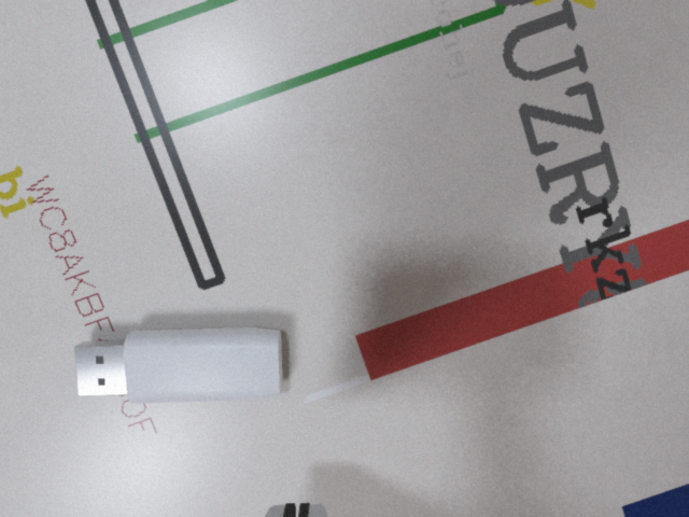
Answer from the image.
Query: Would you need to slide right to line up with the surface at (554, 515)?
Result: yep
Query: Distance of the USB stick seen at (183, 365) from the gripper fingertips? Tell me briefly.
Result: 4.1 centimetres.
Query: What planar nudge makes the fingers point straight at the surface at (476, 124)? Tell me briefly.
Result: That's 4.1 centimetres right and 8.0 centimetres up.
Query: What is the Euclidean distance from the gripper fingertips to the surface at (20, 119)? Tell me briefly.
Result: Around 10.7 centimetres, I'd say.
Query: How far forward along the gripper's pointing direction does the surface at (554, 515) sit relative to the gripper's fingertips? Tell me briefly.
Result: 3.1 centimetres more.
